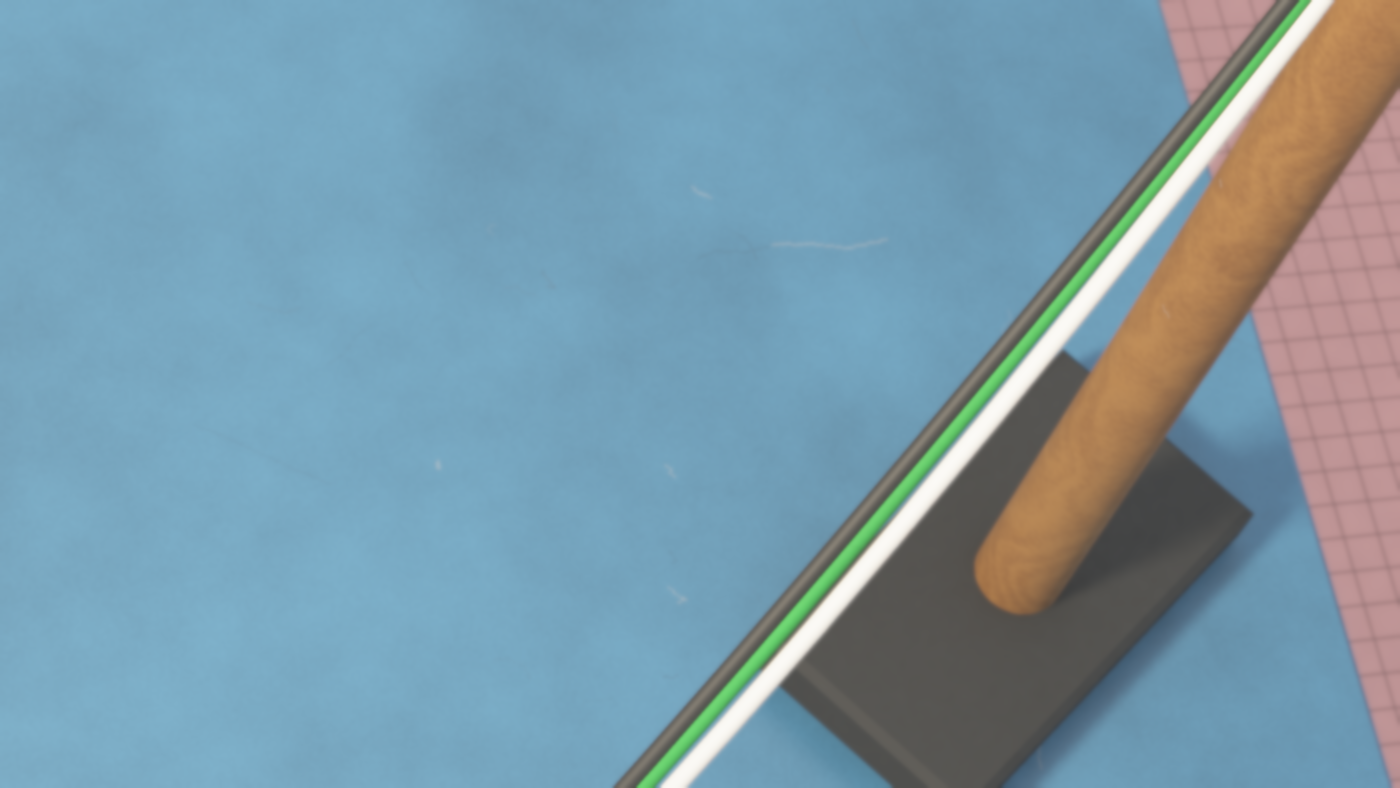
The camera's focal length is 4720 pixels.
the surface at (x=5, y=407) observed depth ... 1.00 m
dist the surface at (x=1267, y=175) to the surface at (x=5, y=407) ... 0.29 m
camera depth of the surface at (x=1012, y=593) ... 1.01 m
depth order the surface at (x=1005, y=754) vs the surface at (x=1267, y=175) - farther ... the surface at (x=1005, y=754)
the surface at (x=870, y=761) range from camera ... 1.01 m
